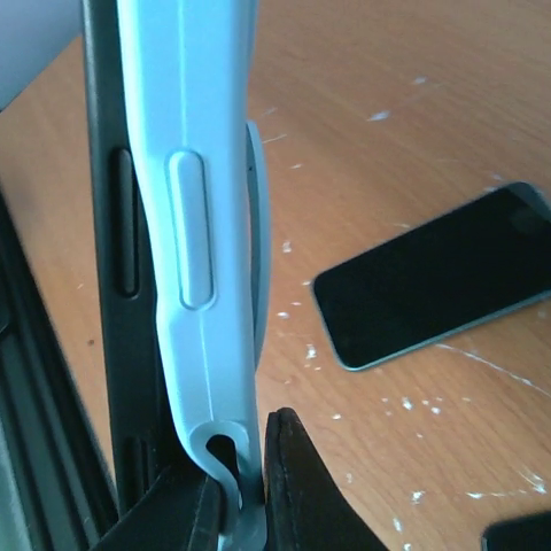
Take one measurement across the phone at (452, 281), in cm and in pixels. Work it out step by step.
True size ≈ 7.0 cm
Endpoints: (428, 221), (470, 326)
Size in pixels = √((470 - 428)² + (326 - 221)²) = 113 px
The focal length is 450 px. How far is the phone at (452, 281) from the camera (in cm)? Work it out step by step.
Depth = focal length × true size / size in pixels = 450 × 7.0 / 113 = 27.9 cm
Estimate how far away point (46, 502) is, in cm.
34.1
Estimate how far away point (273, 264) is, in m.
0.329
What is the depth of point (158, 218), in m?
0.045
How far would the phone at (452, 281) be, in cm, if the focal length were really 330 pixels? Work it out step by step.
Depth = focal length × true size / size in pixels = 330 × 7.0 / 113 = 20.4 cm
